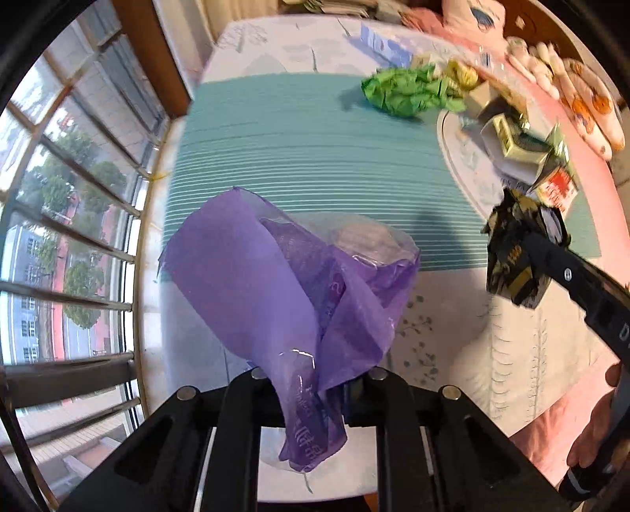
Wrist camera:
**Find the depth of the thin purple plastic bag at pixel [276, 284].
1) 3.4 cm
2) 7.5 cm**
2)

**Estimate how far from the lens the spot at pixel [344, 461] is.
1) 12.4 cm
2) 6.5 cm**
1)

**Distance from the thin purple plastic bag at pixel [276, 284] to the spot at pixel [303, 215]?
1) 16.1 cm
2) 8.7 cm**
2)

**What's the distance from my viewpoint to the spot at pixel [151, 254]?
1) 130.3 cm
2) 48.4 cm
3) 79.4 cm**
2)

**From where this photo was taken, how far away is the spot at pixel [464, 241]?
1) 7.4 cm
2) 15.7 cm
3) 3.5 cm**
2)

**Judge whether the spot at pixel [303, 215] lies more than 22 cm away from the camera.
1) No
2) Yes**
1)

